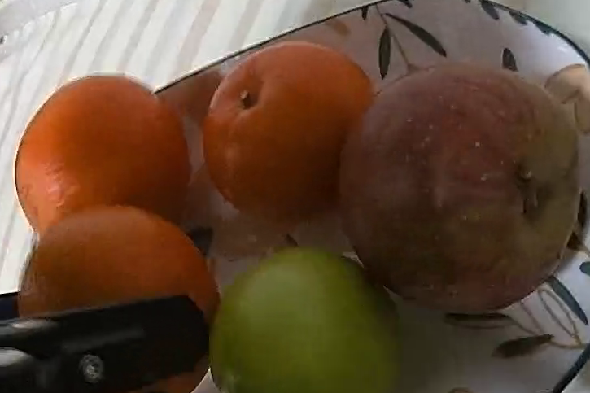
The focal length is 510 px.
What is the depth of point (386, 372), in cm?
12.0
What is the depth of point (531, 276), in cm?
11.3
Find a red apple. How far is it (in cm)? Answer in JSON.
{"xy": [461, 187], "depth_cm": 10.1}
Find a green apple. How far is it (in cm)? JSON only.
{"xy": [303, 334], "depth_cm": 11.5}
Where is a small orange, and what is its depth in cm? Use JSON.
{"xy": [280, 117], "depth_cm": 14.3}
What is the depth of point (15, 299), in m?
0.14
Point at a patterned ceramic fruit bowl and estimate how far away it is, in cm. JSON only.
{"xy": [470, 371], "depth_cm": 14.3}
